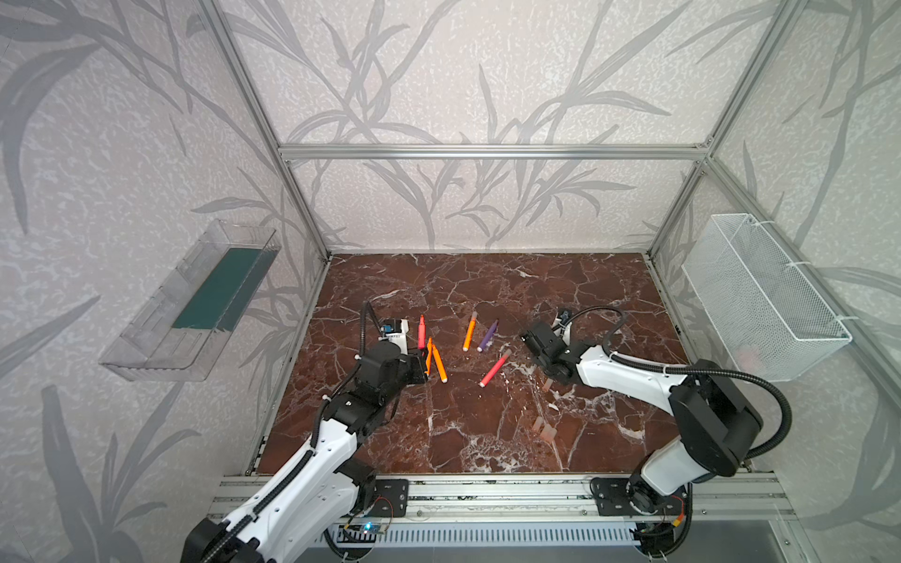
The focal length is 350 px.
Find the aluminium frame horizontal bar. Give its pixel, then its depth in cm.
(286, 151), 95.5 cm
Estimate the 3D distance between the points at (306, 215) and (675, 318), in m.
1.218
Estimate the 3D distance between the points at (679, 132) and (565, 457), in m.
0.905
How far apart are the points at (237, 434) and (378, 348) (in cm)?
50.7
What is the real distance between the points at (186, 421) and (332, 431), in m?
0.382
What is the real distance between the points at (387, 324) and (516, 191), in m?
0.626
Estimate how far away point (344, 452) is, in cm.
53.9
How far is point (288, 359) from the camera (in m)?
1.028
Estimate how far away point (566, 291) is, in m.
1.131
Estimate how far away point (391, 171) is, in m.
1.033
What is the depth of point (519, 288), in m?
1.139
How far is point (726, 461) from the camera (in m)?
0.441
